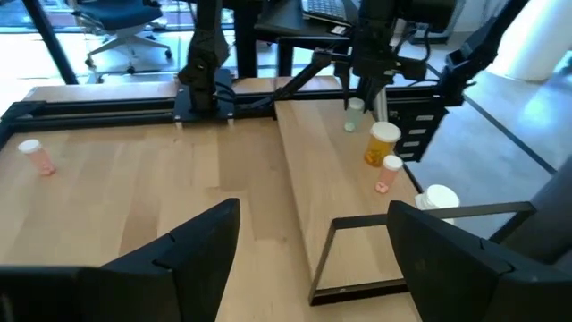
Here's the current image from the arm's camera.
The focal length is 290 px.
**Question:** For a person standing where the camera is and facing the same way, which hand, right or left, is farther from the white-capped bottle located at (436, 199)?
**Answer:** left

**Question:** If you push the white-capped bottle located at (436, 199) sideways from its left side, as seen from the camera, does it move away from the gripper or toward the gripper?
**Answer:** away from the gripper

